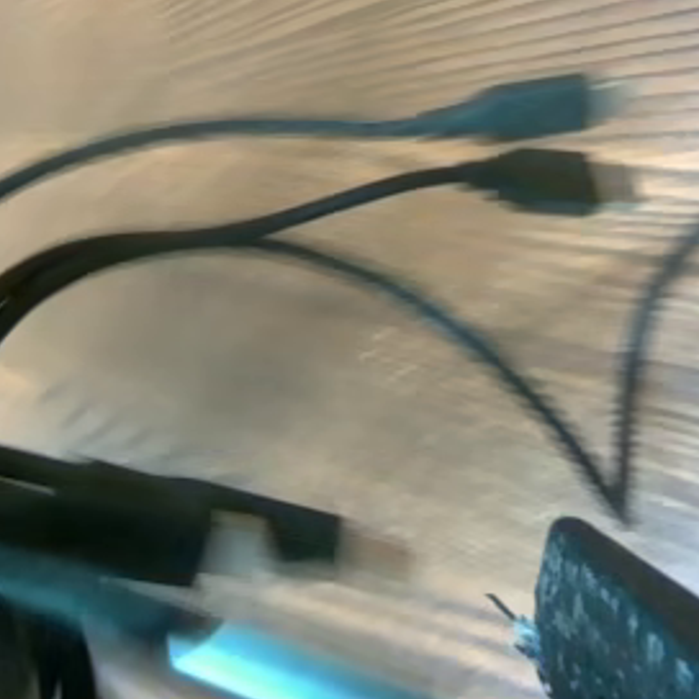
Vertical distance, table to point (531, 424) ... 0.0 inches
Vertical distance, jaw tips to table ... 8.7 inches
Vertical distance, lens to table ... 11.5 inches
